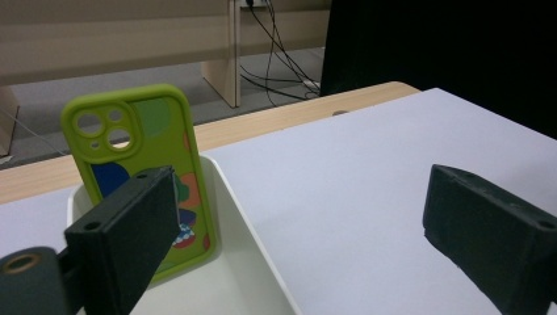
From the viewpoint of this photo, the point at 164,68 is 229 cm away.
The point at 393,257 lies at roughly 27 cm from the camera.
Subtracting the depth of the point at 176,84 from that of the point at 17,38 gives -93 cm.
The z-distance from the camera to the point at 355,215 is 31 cm.
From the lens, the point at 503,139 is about 46 cm away.
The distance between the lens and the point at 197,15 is 143 cm.
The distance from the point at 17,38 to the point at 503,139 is 164 cm.
